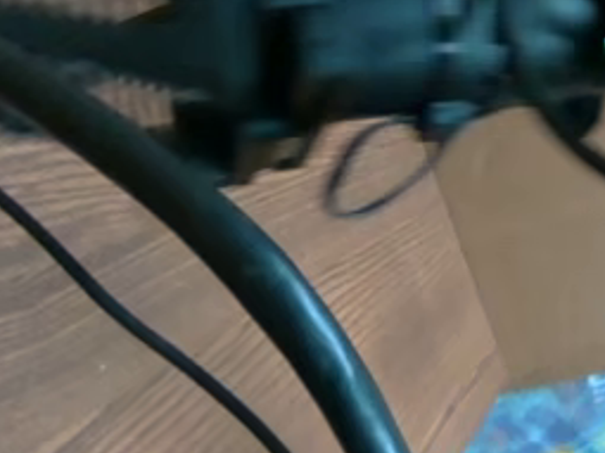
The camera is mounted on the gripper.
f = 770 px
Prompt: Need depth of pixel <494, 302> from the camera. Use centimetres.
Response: Roughly 100.9 cm from the viewpoint.

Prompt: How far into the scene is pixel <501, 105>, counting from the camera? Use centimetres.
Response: Looks like 24.6 cm.

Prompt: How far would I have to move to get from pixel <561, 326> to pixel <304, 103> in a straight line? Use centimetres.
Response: Around 85.2 cm.

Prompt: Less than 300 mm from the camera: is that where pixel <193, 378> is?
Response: no

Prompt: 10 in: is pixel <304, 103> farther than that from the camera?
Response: no

